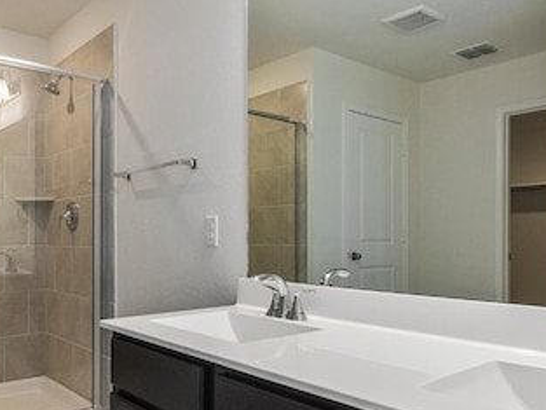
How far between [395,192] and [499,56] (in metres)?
0.42

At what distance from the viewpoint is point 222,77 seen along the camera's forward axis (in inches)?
85.3

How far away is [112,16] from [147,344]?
2156mm

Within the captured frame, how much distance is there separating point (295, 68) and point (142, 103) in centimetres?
109

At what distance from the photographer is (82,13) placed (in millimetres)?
3298

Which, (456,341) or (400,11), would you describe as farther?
(400,11)

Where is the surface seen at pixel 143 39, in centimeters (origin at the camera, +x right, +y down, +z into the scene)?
(-63, -79, 269)

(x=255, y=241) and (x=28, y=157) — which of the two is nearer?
(x=255, y=241)

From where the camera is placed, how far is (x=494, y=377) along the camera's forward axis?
103 cm

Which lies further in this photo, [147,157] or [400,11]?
[147,157]

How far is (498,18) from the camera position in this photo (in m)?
1.36

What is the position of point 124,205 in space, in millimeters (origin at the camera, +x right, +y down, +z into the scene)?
(-775, 7, 2817)

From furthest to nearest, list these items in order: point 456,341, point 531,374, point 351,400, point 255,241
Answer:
point 255,241
point 456,341
point 531,374
point 351,400

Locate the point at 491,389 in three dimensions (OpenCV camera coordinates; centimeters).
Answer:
(42, 36, 102)

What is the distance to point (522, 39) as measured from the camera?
1.30 m

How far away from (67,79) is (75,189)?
1.92ft

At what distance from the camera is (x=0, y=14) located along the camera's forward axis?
11.0 feet

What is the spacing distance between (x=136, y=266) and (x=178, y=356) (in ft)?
4.79

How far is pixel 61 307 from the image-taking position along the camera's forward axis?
9.54ft

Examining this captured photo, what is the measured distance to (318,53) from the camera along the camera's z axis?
5.89 feet

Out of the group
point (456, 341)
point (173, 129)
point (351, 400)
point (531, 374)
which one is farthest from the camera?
point (173, 129)

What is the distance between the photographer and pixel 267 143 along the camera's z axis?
1.97m

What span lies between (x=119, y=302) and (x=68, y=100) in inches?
44.2
